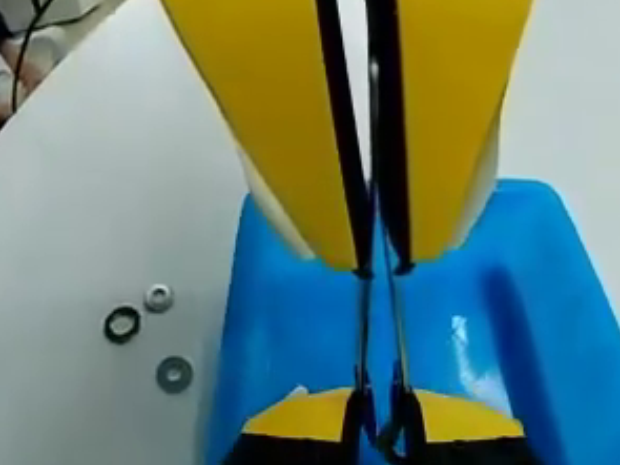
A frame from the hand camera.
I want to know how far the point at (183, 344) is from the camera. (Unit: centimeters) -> Approx. 18.2 centimeters.
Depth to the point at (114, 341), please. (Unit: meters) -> Approx. 0.183 meters.
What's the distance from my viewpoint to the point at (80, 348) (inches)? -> Approx. 7.1 inches.
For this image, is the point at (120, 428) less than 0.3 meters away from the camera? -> Yes.
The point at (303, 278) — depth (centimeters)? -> Approx. 19.6 centimeters.
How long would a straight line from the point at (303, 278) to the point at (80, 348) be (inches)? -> Approx. 4.3 inches.
